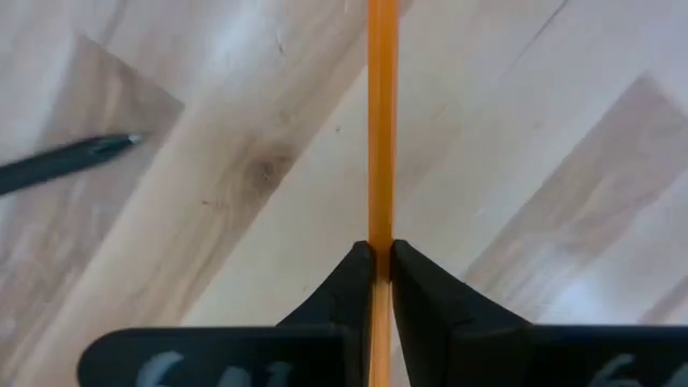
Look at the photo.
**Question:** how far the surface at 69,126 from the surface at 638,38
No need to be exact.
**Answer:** Best guess: 21 centimetres.

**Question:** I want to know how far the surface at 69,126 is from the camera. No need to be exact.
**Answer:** The camera is 12 centimetres from the surface at 69,126.

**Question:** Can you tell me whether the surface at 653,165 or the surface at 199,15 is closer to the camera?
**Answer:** It's the surface at 199,15.

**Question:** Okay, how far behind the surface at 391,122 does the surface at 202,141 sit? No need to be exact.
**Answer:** 4 centimetres farther.

